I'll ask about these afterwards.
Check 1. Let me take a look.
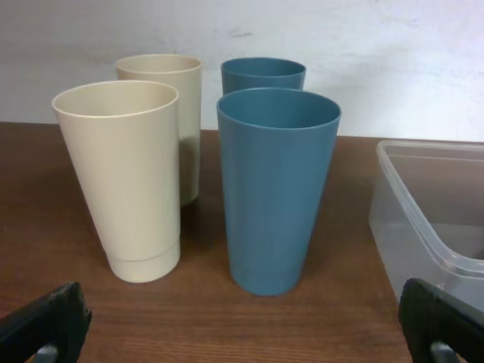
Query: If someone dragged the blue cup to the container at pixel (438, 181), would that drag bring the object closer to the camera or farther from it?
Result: Farther
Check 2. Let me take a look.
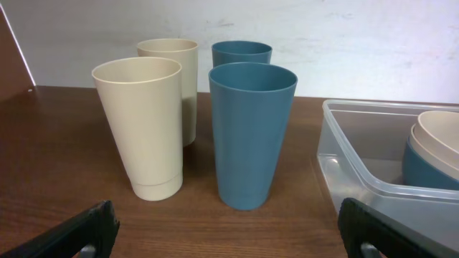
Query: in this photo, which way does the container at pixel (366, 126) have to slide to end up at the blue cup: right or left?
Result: Left
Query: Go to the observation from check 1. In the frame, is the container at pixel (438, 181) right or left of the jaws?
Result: Right
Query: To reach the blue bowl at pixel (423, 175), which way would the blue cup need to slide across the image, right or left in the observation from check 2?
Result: Right
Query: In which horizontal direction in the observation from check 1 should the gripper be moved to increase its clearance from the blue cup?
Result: Left
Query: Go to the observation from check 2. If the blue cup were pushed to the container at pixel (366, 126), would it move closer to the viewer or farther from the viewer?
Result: Farther
